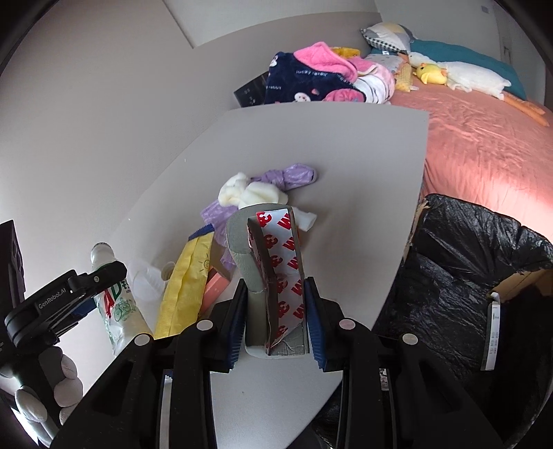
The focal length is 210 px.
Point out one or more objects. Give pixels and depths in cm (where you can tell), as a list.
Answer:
- white wad (249, 195): 20.1 cm
- purple bag (293, 176): 22.4 cm
- pink sheet (484, 145)
- yellow wrapper (186, 287): 16.8 cm
- black bag (467, 276)

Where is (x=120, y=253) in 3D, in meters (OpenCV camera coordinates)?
(-0.296, 0.040, 0.321)

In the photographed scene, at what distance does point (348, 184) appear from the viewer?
8.44 inches

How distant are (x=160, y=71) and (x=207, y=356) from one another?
0.543m

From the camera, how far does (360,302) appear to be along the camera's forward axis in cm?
14.8

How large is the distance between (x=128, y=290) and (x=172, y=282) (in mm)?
46

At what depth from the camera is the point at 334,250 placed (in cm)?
18.0

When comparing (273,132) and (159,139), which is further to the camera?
(159,139)

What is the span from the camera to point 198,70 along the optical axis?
1.297ft

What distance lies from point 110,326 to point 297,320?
0.524 ft

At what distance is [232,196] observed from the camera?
215 millimetres

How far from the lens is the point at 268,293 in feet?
0.339

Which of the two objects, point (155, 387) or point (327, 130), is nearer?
point (155, 387)

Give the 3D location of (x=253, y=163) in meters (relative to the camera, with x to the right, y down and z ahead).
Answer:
(-0.034, -0.102, 0.301)

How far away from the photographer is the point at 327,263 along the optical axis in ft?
0.578

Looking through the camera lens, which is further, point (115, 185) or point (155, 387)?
point (115, 185)

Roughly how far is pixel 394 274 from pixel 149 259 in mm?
308

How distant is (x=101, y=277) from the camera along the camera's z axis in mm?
131
